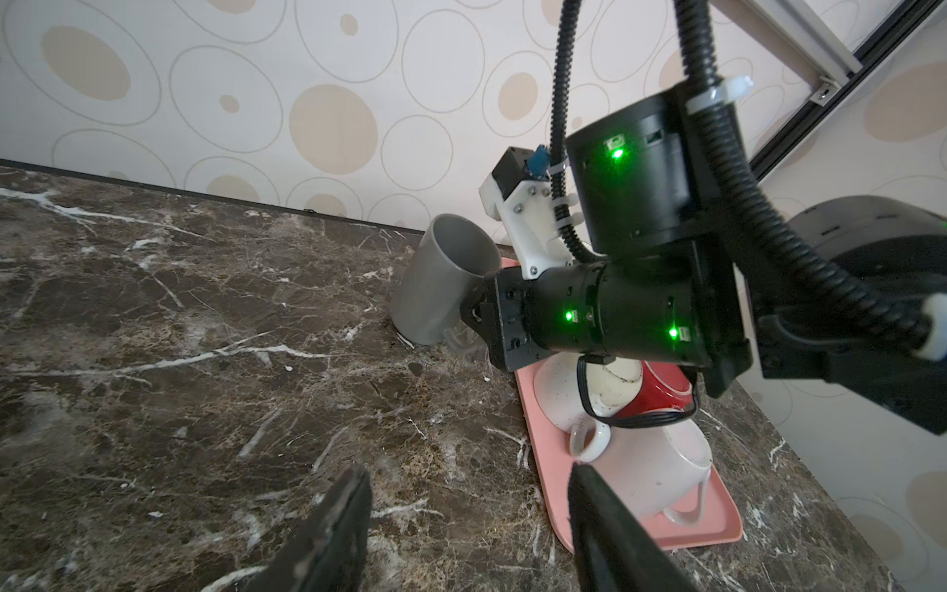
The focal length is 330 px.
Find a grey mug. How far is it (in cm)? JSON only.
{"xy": [445, 280], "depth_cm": 30.2}
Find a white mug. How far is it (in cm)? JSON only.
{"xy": [652, 463], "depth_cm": 29.5}
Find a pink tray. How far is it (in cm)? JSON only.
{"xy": [718, 527], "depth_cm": 38.1}
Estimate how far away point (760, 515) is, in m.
0.423
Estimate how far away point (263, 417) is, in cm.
27.2
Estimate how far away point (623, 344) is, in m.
0.181
